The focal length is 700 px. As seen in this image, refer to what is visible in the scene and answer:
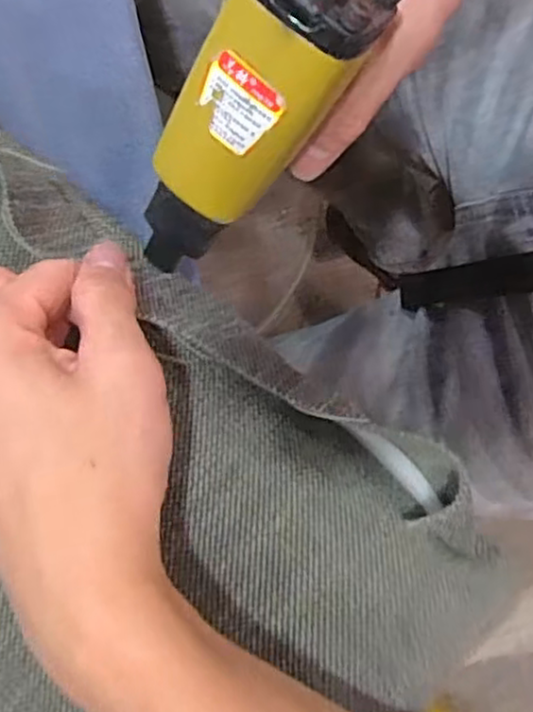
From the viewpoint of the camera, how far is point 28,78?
0.342 m

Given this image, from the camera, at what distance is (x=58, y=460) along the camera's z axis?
211 mm

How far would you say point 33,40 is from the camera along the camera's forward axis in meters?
0.346

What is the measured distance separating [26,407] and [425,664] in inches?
6.71

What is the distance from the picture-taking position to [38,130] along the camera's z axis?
1.099ft

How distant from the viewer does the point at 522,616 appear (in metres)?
1.054

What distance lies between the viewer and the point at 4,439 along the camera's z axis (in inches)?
8.38

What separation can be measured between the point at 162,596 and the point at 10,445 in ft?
0.212

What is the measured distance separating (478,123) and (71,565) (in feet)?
1.232

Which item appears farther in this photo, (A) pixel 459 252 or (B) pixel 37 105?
(A) pixel 459 252

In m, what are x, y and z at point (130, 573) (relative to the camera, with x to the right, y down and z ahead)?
(-0.040, 0.063, 0.204)

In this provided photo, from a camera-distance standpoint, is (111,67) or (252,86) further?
(111,67)

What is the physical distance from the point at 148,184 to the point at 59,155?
4.7 centimetres

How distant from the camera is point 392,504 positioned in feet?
0.914

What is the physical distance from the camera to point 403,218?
2.416 feet

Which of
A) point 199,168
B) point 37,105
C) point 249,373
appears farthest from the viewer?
point 37,105

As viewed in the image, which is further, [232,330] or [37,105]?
[37,105]

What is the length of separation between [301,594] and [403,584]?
3.8cm

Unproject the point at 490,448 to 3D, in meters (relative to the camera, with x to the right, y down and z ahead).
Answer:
(0.136, 0.056, 0.447)

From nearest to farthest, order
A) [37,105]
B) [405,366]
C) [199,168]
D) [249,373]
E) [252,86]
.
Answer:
1. [252,86]
2. [199,168]
3. [249,373]
4. [37,105]
5. [405,366]

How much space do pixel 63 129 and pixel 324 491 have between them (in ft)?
0.712

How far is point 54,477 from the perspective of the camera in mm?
210

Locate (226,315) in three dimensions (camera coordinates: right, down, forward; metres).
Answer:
(-0.018, -0.018, 0.303)
